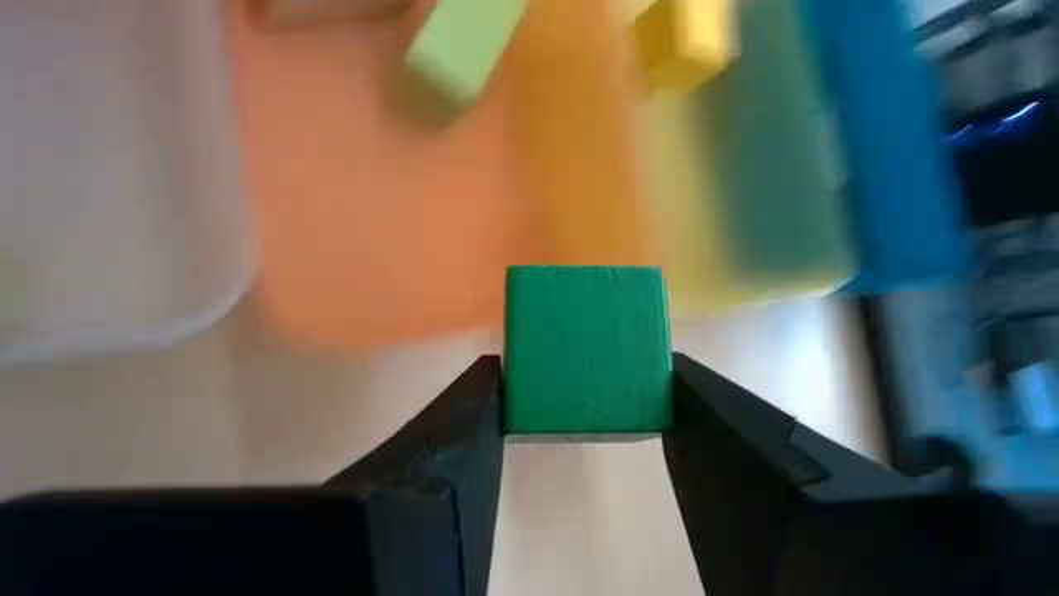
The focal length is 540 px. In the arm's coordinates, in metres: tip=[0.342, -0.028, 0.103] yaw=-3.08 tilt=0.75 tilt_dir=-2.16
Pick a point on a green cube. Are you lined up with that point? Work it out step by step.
Green cube: at (586, 322)
Going straight down, the gripper lands at: (580, 389)
Offset right in the image: about -0.009 m
Offset up in the image: about 0.012 m
Image right, in the arm's axes = (cos(yaw), sin(yaw)) = (cos(-3.08), sin(-3.08)) = (-0.998, -0.062)
Image up, in the arm's axes = (-sin(yaw), cos(yaw)) = (0.062, -0.998)
Move = offset right * image right + offset up * image up = -0.009 * (-0.998, -0.062) + 0.012 * (0.062, -0.998) = (0.010, -0.011) m
New position = tip + move = (0.342, -0.028) + (0.010, -0.011) = (0.352, -0.039) m
Length of the move = sqrt(0.010^2 + (-0.011)^2) = 0.015 m
Lined up (within 0.02 m)? 0.015 < 0.02, so yes
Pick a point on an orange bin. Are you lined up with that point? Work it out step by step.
Orange bin: at (402, 206)
Going straight down, the gripper lands at: (580, 389)
Offset right in the image: about -0.010 m
Offset up in the image: about 0.076 m
Image right, in the arm's axes = (cos(yaw), sin(yaw)) = (cos(-3.08), sin(-3.08)) = (-0.998, -0.062)
Image up, in the arm's axes = (-sin(yaw), cos(yaw)) = (0.062, -0.998)
Move = offset right * image right + offset up * image up = -0.010 * (-0.998, -0.062) + 0.076 * (0.062, -0.998) = (0.015, -0.075) m
New position = tip + move = (0.342, -0.028) + (0.015, -0.075) = (0.357, -0.103) m
Length of the move = sqrt(0.015^2 + (-0.075)^2) = 0.076 m
Lined up (within 0.02 m)? 0.076 >= 0.02, so no
